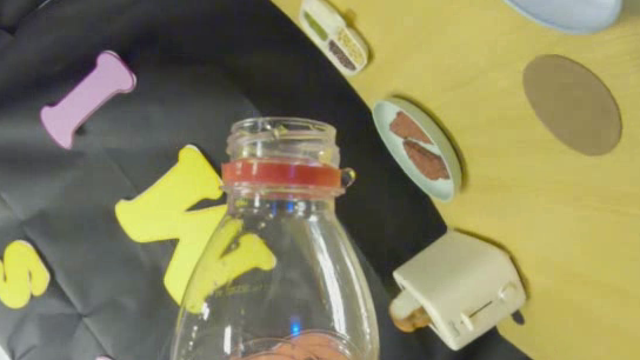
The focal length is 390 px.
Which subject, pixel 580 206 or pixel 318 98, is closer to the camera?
pixel 580 206

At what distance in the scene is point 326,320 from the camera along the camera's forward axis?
8.5 cm

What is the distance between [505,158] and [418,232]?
44.1 centimetres

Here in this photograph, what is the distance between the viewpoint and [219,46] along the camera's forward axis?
0.845 m

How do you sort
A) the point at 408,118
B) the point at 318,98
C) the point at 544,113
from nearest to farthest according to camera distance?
the point at 544,113
the point at 408,118
the point at 318,98

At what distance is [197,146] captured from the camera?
85.0 centimetres

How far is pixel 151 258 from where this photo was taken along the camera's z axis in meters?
0.872

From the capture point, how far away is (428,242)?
806mm

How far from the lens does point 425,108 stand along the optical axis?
1.744 feet

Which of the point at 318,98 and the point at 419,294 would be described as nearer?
the point at 419,294

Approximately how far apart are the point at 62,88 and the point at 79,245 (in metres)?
0.510

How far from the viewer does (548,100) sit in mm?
269

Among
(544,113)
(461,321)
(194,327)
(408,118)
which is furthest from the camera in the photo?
(408,118)

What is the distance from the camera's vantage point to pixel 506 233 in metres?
0.512

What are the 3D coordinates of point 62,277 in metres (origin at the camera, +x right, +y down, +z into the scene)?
(-0.728, 0.282, 0.886)

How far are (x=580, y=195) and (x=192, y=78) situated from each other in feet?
2.668

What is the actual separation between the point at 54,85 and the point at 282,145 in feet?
3.593

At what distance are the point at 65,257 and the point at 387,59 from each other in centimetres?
97.2

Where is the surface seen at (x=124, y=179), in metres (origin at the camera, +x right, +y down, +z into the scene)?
(-0.480, -0.021, 0.875)

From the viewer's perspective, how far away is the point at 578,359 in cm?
41.0

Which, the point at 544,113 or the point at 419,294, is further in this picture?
the point at 419,294

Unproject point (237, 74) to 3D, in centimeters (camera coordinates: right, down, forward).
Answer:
(-17.7, -28.3, 84.3)

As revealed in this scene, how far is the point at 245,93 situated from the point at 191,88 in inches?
5.15
